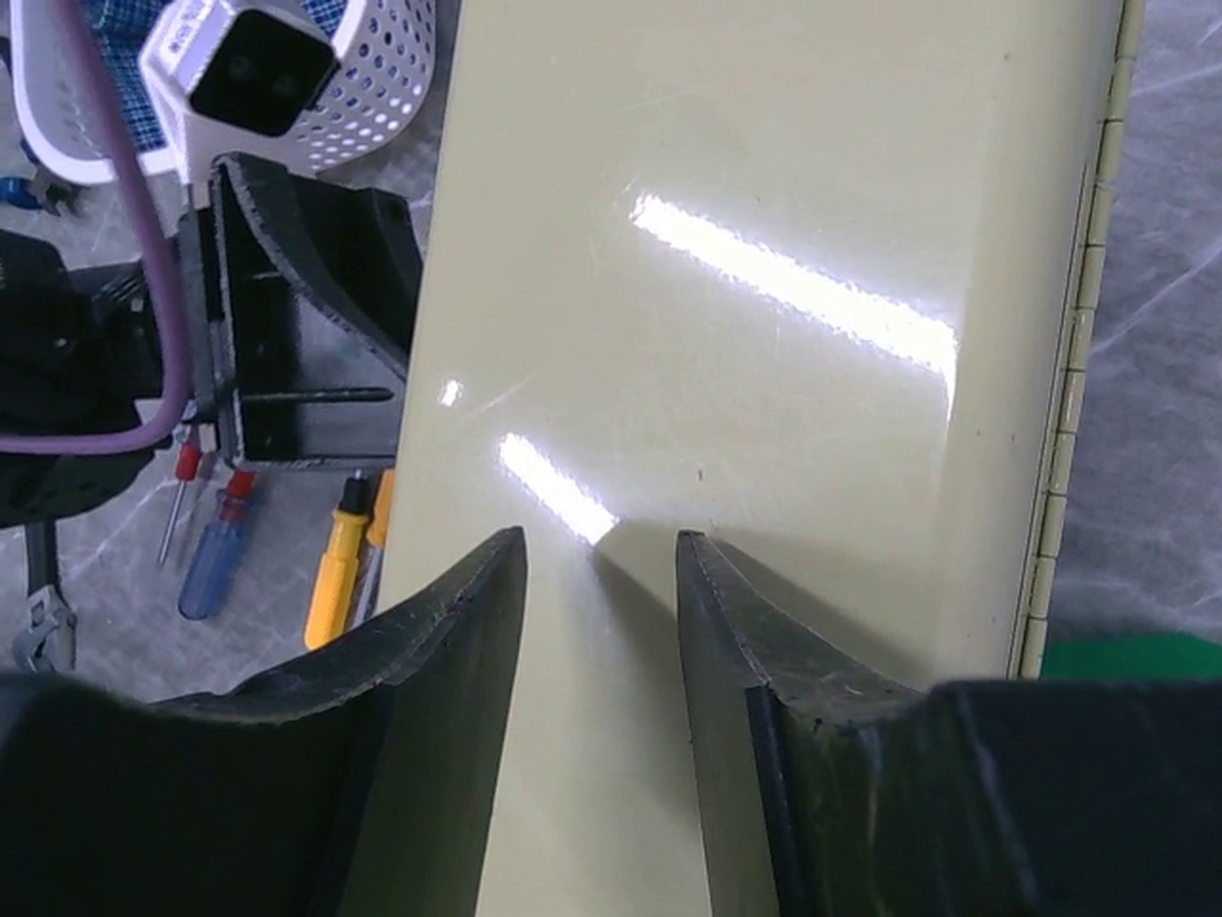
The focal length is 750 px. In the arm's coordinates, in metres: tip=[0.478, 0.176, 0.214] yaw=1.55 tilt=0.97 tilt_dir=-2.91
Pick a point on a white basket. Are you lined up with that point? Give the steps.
White basket: at (384, 39)
Spot straight below the gripper: (625, 543)
Error right in the picture ≈ -0.174 m
Error up in the picture ≈ 0.228 m
Picture right, in the arm's axes = (cos(yaw), sin(yaw)) = (cos(1.55), sin(1.55)) = (0.021, 1.000)
Picture up, in the arm's axes = (-sin(yaw), cos(yaw)) = (-1.000, 0.021)
Move = error right · picture right + error up · picture up = -0.174 · (0.021, 1.000) + 0.228 · (-1.000, 0.021) = (-0.232, -0.169) m
Target = tip + move = (0.478, 0.176) + (-0.232, -0.169) = (0.246, 0.007) m
Distance to move = √((-0.232)² + (-0.169)²) = 0.287 m
Lined up (within 0.02 m)? 0.287 ≥ 0.02, so no
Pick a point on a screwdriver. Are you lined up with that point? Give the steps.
Screwdriver: at (218, 553)
Spot straight below the gripper: (625, 543)
Error right in the picture ≈ -0.323 m
Error up in the picture ≈ -0.026 m
Picture right, in the arm's axes = (cos(yaw), sin(yaw)) = (cos(1.55), sin(1.55)) = (0.021, 1.000)
Picture up, in the arm's axes = (-sin(yaw), cos(yaw)) = (-1.000, 0.021)
Move = error right · picture right + error up · picture up = -0.323 · (0.021, 1.000) + (-0.026) · (-1.000, 0.021) = (0.019, -0.324) m
Target = tip + move = (0.478, 0.176) + (0.019, -0.324) = (0.497, -0.148) m
Distance to move = √(0.019² + (-0.324)²) = 0.325 m
Lined up (within 0.02 m)? 0.325 ≥ 0.02, so no
